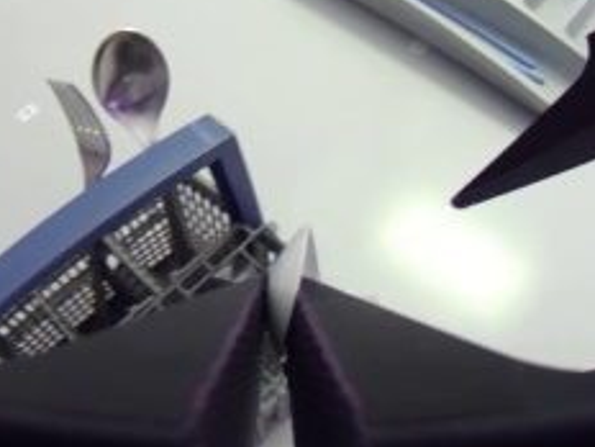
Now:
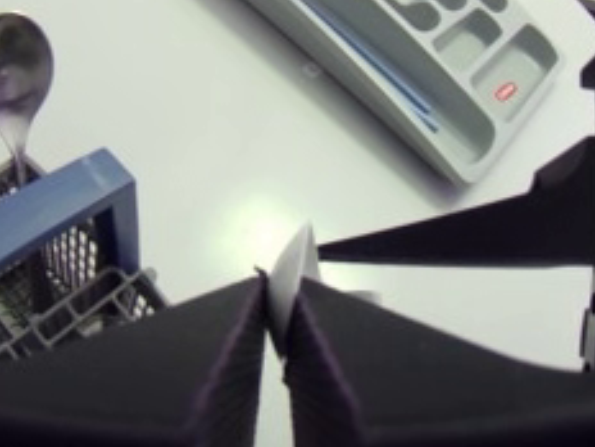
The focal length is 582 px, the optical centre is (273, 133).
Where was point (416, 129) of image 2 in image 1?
[523, 85]
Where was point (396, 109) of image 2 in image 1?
[497, 67]
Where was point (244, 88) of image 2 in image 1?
[356, 73]
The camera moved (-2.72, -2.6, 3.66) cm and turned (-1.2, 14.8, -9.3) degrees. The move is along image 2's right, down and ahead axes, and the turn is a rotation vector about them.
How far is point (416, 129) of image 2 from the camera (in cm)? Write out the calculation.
Match in image 1: (523, 85)
Lens distortion: too large to triangulate
Depth ≈ 47.1 cm
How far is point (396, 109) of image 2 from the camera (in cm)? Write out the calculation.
Match in image 1: (497, 67)
Lens distortion: too large to triangulate
Depth ≈ 47.5 cm
